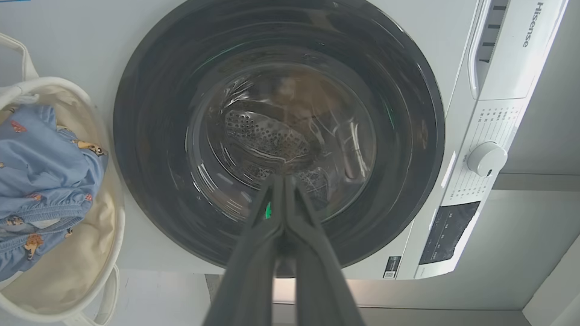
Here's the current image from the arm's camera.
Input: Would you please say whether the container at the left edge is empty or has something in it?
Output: It has fabric in it
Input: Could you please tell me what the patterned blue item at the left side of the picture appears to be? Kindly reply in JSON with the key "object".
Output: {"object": "piece of cloth or clothing"}
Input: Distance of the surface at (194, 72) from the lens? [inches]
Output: 16.2
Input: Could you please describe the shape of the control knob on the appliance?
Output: The control knob is round.
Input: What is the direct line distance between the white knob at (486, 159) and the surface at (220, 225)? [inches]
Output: 18.0
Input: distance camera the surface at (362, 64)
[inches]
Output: 15.9
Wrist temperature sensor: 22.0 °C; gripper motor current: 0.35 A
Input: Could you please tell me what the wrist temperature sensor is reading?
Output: The wrist temperature sensor is reading 22.0 °C.
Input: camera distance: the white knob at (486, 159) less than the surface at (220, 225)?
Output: yes
